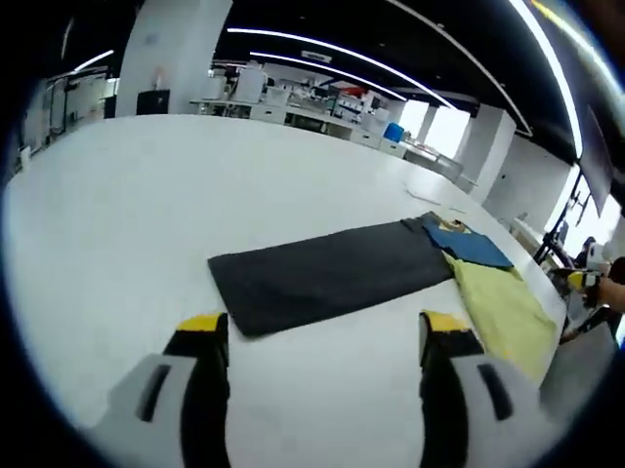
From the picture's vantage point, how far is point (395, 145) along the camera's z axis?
2.409 metres

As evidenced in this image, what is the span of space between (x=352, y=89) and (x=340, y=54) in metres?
1.473

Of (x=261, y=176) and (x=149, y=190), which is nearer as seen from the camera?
(x=149, y=190)

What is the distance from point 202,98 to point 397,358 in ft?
8.610

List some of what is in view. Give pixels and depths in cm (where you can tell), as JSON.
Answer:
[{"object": "white table", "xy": [127, 224]}, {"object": "long dark grey template", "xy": [332, 278], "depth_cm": 21.0}, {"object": "garment", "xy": [500, 310]}]

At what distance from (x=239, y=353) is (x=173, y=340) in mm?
68

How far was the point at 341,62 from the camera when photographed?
4.762 meters

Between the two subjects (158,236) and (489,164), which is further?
(489,164)

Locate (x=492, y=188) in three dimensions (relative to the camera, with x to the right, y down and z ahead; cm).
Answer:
(440.0, -104.9, 386.1)

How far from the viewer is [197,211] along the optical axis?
233 mm

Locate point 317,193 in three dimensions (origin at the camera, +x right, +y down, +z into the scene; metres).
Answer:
(-0.006, -0.065, 0.369)

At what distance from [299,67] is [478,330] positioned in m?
7.016

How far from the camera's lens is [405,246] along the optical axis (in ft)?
0.991

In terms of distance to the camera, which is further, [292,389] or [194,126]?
[194,126]

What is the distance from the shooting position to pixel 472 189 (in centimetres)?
324.2

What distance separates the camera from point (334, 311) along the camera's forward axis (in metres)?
0.177

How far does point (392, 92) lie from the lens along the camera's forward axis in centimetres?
553.0

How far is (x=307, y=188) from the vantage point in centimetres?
37.3
